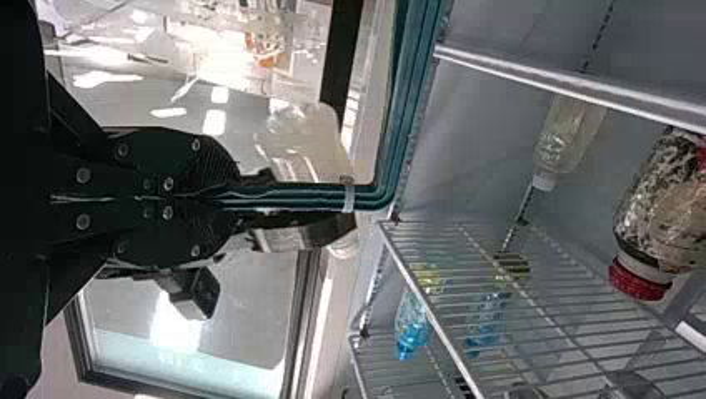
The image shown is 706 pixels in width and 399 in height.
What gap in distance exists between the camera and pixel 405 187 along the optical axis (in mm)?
632

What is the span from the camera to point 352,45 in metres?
0.641

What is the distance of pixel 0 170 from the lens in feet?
0.282

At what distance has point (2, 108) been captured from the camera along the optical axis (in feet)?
0.278

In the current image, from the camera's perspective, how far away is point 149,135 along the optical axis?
0.139 meters

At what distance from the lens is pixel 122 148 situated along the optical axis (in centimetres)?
13.1

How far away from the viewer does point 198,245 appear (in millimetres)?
160

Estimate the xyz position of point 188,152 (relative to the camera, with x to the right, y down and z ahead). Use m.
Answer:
(-0.070, -0.020, 0.153)

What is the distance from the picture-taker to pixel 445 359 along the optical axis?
2.724 ft

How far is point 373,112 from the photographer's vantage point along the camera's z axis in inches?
25.37
